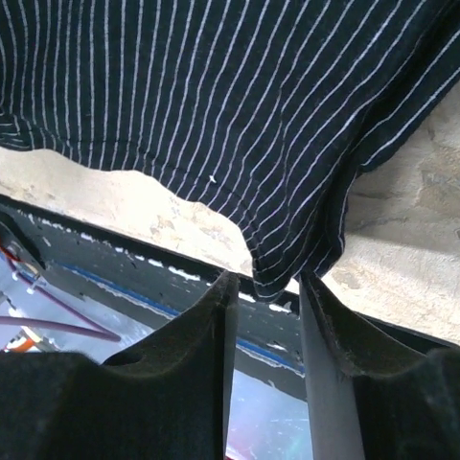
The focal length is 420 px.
Operator: Is the arm lined up on the striped cloth seen at (246, 98), give or take 4 centimeters? Return a boolean.
Robot: false
Operator: What forward distance along the tool axis separates the fingertips from the striped cloth seen at (246, 98) (centimeters)? Round it. Just the number.
Robot: 3
